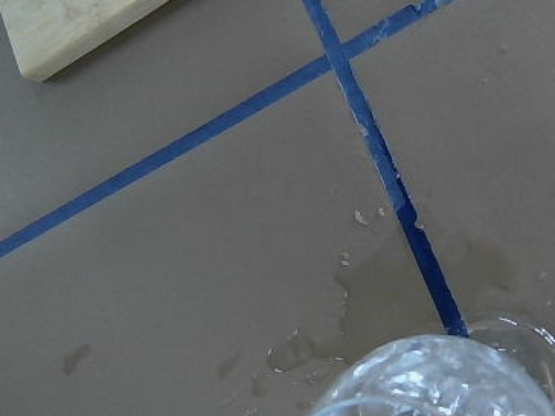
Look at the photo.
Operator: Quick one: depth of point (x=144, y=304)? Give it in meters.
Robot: 0.434 meters
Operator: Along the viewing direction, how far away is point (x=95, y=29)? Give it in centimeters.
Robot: 44.2 centimeters
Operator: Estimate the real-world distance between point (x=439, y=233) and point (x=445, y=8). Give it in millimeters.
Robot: 118 millimeters
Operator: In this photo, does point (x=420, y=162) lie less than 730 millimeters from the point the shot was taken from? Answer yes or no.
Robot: yes
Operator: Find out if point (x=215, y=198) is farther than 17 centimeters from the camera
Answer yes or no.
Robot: yes
